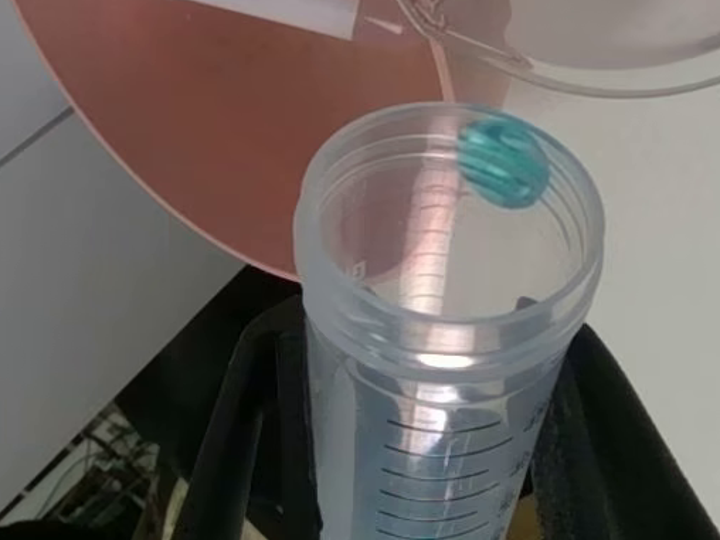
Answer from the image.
> camera to pixel (x=21, y=272) distance pls
[centimetres]
approximately 49.6 centimeters
> Please compute the straight-line distance between pixel (x=252, y=167) and pixel (x=621, y=217). [centimetres]
approximately 11.6 centimeters
> Find the depth of pixel (x=621, y=217). [centimetres]
approximately 28.9 centimeters
> Which one's nearer, pixel (x=270, y=250) or pixel (x=78, y=394)?
pixel (x=270, y=250)
> How far away from the viewer does pixel (x=27, y=380) sit (centimetres)?
approximately 57.7 centimeters
> So how far away from us is pixel (x=114, y=150) in this picture (centimetres)?
approximately 28.5 centimeters
> For this image, is pixel (x=252, y=167) less than 70 centimeters away from the camera? Write 1 for yes and 0 for no.
1
